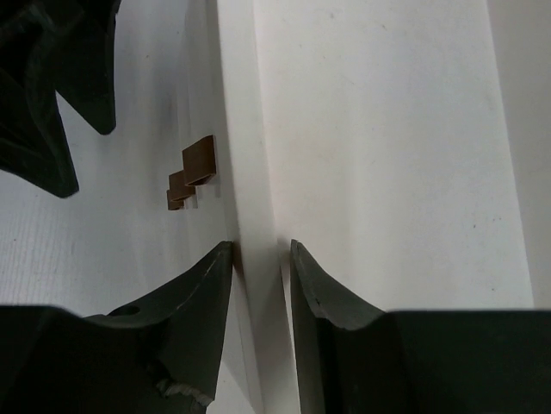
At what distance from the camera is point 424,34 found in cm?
20.4

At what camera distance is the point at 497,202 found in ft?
0.67

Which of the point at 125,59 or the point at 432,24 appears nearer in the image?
the point at 432,24

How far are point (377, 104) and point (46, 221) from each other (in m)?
0.32

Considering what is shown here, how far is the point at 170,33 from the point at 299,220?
1.079 feet

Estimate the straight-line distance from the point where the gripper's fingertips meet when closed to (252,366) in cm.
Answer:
4.7

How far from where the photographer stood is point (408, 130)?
19.1 centimetres

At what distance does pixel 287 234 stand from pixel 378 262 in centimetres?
5.2

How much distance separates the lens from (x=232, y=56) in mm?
152

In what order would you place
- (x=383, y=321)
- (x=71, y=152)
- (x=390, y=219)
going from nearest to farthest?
1. (x=383, y=321)
2. (x=390, y=219)
3. (x=71, y=152)

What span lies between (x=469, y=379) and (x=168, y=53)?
0.42m

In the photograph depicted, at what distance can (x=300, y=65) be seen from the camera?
0.18 m

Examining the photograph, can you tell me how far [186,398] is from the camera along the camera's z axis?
0.249 ft

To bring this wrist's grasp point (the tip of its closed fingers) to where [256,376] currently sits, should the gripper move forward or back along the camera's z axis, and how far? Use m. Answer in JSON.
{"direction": "back", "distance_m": 0.019}

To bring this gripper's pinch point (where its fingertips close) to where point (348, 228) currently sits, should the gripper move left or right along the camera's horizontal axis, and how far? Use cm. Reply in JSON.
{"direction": "right", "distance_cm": 4.3}

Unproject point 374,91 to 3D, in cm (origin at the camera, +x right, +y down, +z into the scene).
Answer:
(5.5, -6.7, 18.7)

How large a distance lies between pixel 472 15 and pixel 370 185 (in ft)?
0.47

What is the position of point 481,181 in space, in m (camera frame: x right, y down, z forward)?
(0.125, -0.019, 0.203)

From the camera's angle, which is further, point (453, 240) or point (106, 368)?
point (453, 240)

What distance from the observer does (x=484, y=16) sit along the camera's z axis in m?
0.22

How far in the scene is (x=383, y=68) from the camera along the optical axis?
19.1 centimetres

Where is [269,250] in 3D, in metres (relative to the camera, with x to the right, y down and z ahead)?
(-0.002, 0.016, 0.141)

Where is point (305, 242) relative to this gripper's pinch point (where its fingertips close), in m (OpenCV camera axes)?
(0.020, -0.002, 0.013)

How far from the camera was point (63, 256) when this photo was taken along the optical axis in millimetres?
323

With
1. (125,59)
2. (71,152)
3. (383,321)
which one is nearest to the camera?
(383,321)

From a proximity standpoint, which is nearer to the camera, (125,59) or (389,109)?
(389,109)

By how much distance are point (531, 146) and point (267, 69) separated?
172 mm
